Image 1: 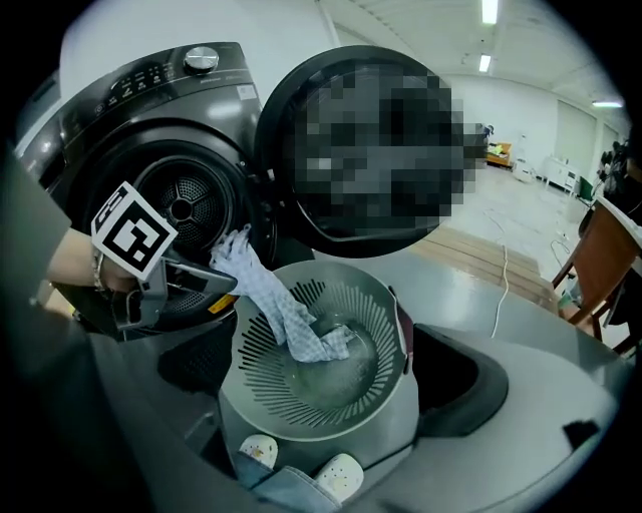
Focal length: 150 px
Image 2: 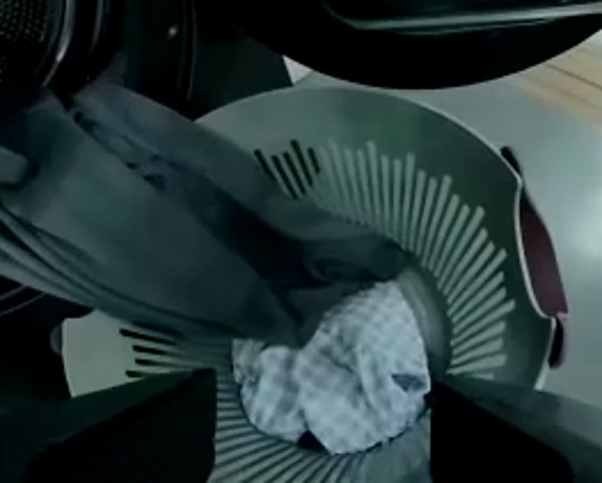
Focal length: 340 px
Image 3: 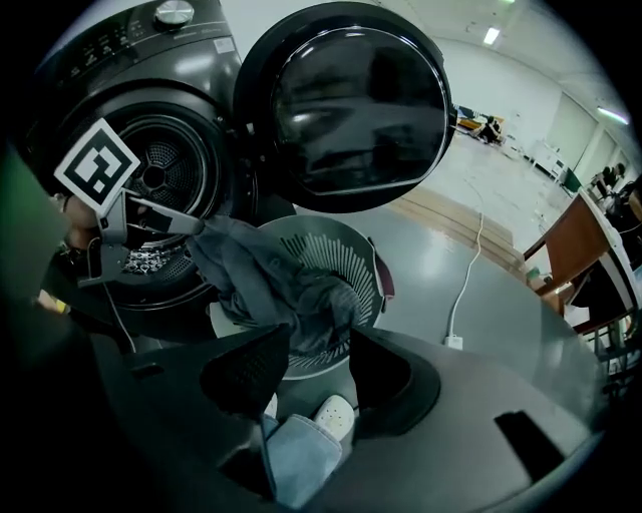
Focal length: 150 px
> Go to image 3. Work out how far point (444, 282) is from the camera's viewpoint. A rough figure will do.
47 cm
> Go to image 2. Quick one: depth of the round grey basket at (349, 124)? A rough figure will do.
30 cm
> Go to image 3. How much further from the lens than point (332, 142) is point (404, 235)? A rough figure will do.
38 cm
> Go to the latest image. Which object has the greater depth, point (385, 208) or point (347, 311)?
point (385, 208)
